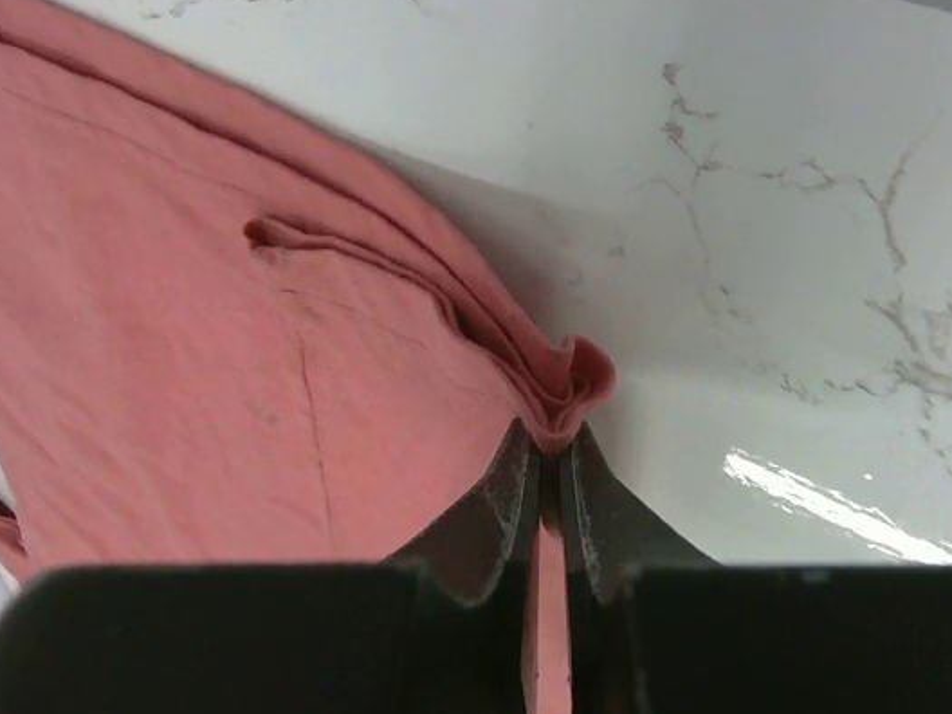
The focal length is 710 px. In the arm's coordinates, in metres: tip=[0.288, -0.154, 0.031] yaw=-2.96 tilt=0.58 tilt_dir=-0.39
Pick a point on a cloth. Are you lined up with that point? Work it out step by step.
Cloth: at (258, 361)
Going straight down, the gripper lands at: (596, 383)
Error right in the image ≈ -0.110 m
Error up in the image ≈ -0.024 m (measured parallel to the ground, though from here the point appears above the landing spot)
Image right, in the arm's axes = (cos(yaw), sin(yaw)) = (cos(-2.96), sin(-2.96)) = (-0.984, -0.181)
Image up, in the arm's axes = (-sin(yaw), cos(yaw)) = (0.181, -0.984)
Move = error right × image right + error up × image up = -0.110 × (-0.984, -0.181) + (-0.024) × (0.181, -0.984) = (0.104, 0.044) m
Target = tip + move = (0.288, -0.154) + (0.104, 0.044) = (0.392, -0.110) m
Distance to move = √(0.104² + 0.044²) = 0.113 m
Lined up (within 0.02 m)? 0.113 ≥ 0.02, so no
